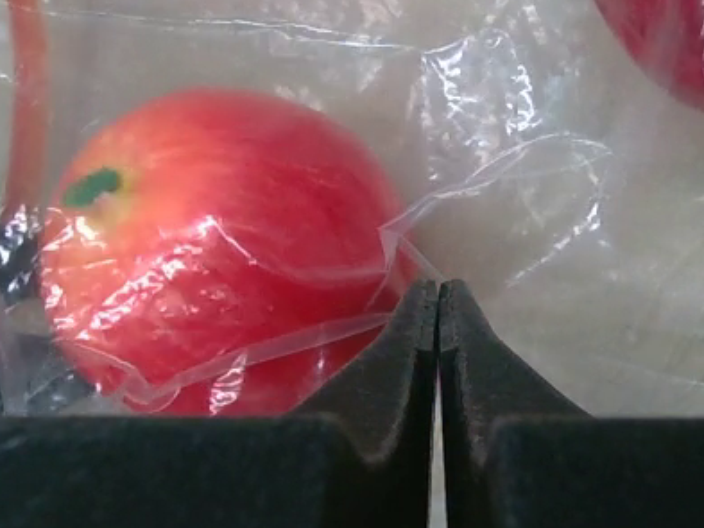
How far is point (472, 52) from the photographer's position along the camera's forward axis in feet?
0.59

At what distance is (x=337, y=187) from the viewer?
0.14 meters

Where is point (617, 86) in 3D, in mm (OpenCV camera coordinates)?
(65, -44, 165)

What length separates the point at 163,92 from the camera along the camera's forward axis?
0.22 metres

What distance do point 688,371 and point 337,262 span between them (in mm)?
93

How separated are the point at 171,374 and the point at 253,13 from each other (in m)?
0.12

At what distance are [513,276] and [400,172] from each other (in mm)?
41

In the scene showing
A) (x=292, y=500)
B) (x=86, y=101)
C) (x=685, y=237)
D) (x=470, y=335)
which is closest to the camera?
(x=292, y=500)

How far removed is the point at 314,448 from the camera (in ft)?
0.12

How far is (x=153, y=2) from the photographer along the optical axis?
221 mm

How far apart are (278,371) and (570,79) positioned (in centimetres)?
10.1

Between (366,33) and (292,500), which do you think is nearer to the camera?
(292,500)

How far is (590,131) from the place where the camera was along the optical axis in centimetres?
16.8

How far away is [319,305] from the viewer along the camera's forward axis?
13.3 centimetres

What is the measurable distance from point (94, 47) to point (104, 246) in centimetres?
12.2

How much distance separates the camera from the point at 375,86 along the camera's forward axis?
7.56 inches

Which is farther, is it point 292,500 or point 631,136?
point 631,136

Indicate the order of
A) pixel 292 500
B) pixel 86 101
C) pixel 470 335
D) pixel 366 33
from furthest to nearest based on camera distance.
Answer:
1. pixel 86 101
2. pixel 366 33
3. pixel 470 335
4. pixel 292 500

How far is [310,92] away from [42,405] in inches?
4.06

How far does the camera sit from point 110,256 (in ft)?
0.45

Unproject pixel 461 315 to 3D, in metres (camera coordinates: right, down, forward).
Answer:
(0.019, 0.009, 0.120)

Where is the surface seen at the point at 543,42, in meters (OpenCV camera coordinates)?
(0.049, -0.056, 0.171)

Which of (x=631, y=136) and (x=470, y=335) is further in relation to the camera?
(x=631, y=136)
